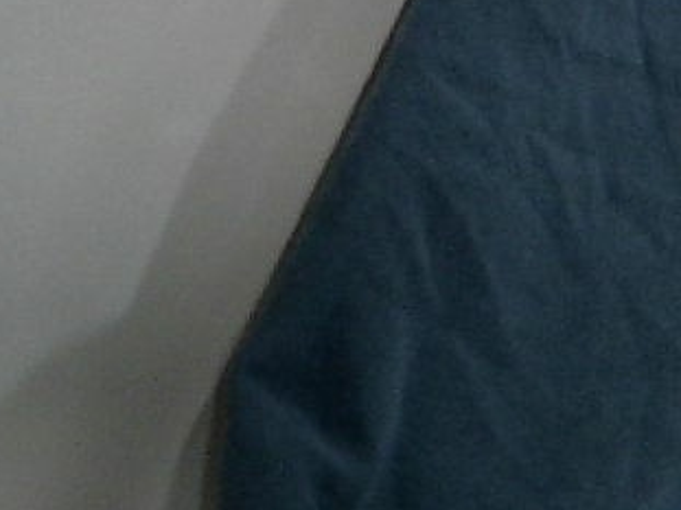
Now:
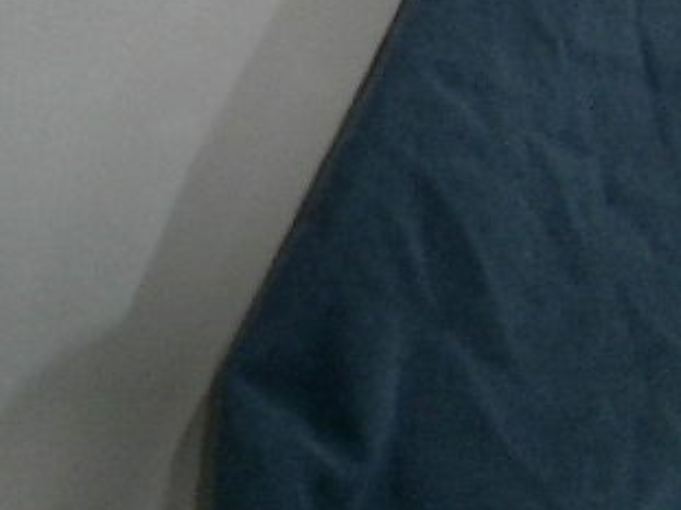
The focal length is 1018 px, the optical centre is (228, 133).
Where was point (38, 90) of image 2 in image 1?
[43, 91]
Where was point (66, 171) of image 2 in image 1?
[71, 172]
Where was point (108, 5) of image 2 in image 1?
[113, 6]
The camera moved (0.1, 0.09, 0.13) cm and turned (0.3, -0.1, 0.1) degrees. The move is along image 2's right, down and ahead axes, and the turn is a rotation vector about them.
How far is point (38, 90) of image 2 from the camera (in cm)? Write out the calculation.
Match in image 1: (43, 91)
Lens distortion: small
Without the rotation = (43, 91) rotated by (-0.3, 0.1, -0.1) degrees = (45, 97)
Disparity in x = 45 - 38 = 7 px, too small to triangulate
Depth by eye ≈ 15.6 cm
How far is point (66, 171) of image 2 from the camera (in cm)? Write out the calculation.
Match in image 1: (71, 172)
Lens distortion: small
Without the rotation = (71, 172) rotated by (-0.3, 0.1, -0.1) degrees = (73, 178)
Disparity in x = 73 - 66 = 7 px, too small to triangulate
Depth by eye ≈ 15.7 cm
